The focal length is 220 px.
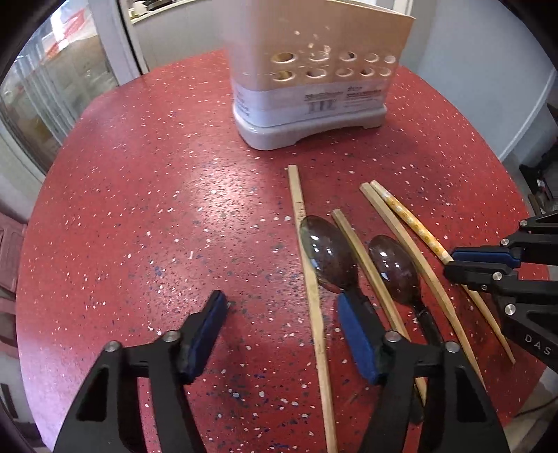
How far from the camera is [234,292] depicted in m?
0.14

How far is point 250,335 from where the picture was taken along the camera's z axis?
0.13 m

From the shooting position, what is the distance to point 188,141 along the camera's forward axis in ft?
0.67

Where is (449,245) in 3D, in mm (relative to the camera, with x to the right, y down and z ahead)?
(152, 7, 152)

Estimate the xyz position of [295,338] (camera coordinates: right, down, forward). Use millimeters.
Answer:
(9, 65, 129)

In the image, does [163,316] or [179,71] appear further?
[179,71]

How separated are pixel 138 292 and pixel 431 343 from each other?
230 millimetres

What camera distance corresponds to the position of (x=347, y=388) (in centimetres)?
11.4

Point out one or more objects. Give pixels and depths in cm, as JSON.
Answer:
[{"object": "utensils", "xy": [328, 250], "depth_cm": 13.2}, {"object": "beige utensil holder", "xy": [314, 101], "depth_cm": 13.6}]

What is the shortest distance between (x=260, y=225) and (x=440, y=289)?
0.500ft

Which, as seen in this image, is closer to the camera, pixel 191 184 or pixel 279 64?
pixel 279 64

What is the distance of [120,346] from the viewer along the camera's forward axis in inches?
2.42

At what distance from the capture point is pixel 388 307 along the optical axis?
13.1 centimetres

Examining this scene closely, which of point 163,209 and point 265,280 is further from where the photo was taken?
point 163,209

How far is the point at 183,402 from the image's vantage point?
1.89 inches

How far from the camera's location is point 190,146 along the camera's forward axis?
0.20 metres

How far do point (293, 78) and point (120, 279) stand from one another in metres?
0.20

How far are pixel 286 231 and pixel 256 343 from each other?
8.2 cm
